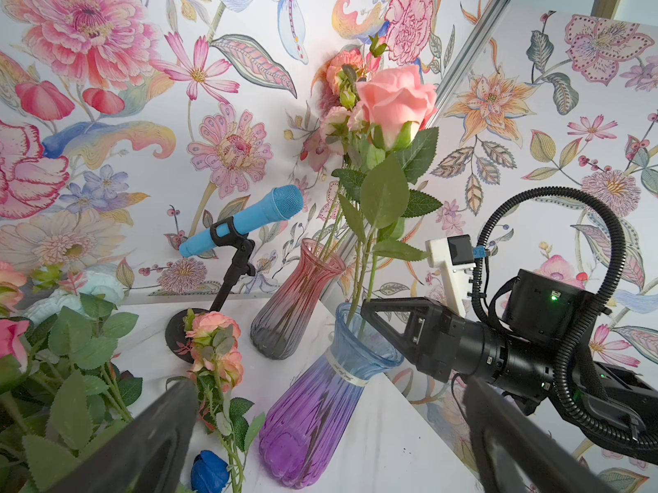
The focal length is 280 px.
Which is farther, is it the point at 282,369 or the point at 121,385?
the point at 282,369

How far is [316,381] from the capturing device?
35.7 cm

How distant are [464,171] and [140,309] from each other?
79.1 centimetres

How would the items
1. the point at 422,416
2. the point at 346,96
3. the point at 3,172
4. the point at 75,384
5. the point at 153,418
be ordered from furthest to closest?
the point at 422,416
the point at 346,96
the point at 3,172
the point at 75,384
the point at 153,418

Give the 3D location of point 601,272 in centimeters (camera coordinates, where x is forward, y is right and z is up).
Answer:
(57.2, 56.8, -5.0)

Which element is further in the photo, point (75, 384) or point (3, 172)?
point (3, 172)

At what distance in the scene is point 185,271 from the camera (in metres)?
0.55

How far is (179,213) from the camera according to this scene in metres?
0.48

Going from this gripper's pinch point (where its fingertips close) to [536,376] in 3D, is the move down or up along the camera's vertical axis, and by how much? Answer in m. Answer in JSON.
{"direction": "down", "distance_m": 0.072}

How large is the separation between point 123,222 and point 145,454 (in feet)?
1.47

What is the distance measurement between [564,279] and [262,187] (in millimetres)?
679

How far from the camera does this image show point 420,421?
65.1cm

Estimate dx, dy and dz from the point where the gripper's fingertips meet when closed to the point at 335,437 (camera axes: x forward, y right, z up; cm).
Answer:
(26.3, 0.7, -18.1)

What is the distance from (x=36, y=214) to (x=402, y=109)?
45.4 cm

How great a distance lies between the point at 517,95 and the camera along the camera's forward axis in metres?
0.69

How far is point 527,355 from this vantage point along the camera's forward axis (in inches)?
10.98

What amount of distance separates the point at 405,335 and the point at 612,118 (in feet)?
2.26

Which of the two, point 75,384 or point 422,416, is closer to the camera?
point 75,384

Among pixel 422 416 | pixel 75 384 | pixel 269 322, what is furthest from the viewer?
pixel 422 416

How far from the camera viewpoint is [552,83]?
2.130 ft

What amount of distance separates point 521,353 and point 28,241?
601 mm

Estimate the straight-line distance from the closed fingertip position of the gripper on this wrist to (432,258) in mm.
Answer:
237

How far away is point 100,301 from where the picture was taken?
1.169 ft

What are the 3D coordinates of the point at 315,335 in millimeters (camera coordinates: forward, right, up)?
(702, -33, -209)

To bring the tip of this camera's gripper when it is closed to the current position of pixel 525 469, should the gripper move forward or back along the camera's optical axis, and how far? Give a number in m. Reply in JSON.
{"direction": "back", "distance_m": 0.029}

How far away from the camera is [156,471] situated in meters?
0.08

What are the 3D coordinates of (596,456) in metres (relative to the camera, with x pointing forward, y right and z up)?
(0.552, 0.533, -0.390)
